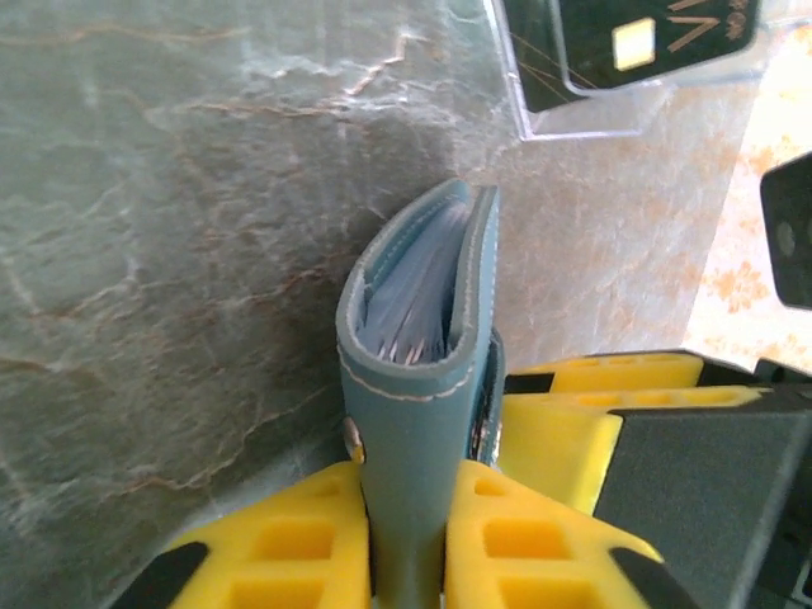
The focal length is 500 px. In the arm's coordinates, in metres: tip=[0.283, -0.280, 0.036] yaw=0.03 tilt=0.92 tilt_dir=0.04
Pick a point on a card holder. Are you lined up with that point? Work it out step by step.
Card holder: pixel (421, 354)
Going straight down, the gripper lands at: (312, 437)
Error right in the picture ≈ 0.003 m
Error up in the picture ≈ 0.029 m
Picture right, in the arm's axes = (cos(yaw), sin(yaw)) = (cos(0.03), sin(0.03)) = (1.000, 0.030)
Picture up, in the arm's axes = (-sin(yaw), cos(yaw)) = (-0.030, 1.000)
Move = error right * picture right + error up * picture up = 0.003 * (1.000, 0.030) + 0.029 * (-0.030, 1.000) = (0.002, 0.029) m
Target = tip + move = (0.283, -0.280) + (0.002, 0.029) = (0.285, -0.251) m
Length of the move = sqrt(0.002^2 + 0.029^2) = 0.029 m
Lined up (within 0.02 m)? 0.029 >= 0.02, so no
